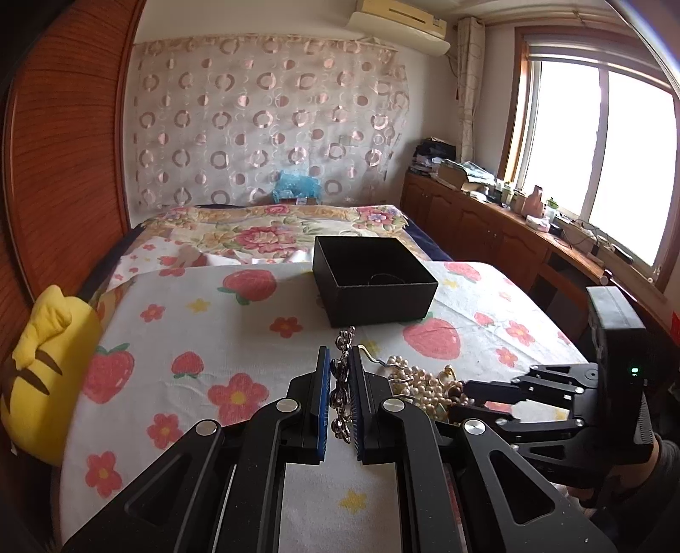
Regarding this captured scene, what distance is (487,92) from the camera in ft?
4.802

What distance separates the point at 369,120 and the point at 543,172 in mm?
1472

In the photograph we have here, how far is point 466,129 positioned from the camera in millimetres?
1704

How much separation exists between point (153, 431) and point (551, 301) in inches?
77.35

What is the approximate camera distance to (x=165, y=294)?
0.302m

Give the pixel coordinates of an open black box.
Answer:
(374, 281)

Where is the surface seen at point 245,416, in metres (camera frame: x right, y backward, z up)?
(-0.079, -0.192, -0.107)

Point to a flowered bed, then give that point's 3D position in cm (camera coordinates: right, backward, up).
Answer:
(272, 226), at (-33.1, -124.0, 31.2)

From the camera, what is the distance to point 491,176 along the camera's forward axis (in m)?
1.578

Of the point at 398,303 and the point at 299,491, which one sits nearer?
the point at 299,491

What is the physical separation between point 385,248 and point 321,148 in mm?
1879

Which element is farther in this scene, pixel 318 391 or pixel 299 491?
pixel 299 491

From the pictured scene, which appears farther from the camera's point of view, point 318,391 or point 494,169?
point 494,169

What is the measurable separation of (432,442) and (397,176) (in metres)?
2.440

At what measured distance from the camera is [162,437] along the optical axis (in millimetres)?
154

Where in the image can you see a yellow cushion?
(47,374)

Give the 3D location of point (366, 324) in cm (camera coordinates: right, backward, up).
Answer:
(3.1, -30.6, -4.1)

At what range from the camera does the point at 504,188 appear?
60.76 inches

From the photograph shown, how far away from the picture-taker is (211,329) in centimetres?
26.6

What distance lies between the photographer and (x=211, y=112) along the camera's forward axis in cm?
146.0
